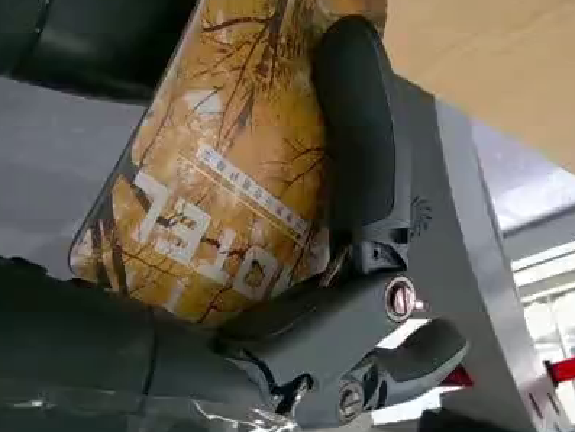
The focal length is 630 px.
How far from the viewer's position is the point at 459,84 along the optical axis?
35.3cm

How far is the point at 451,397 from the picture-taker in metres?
1.178

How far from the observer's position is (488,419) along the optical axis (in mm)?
1118

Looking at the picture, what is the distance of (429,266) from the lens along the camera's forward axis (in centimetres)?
125.2

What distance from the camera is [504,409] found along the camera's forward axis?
1.102 meters

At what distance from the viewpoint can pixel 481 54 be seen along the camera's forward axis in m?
0.322
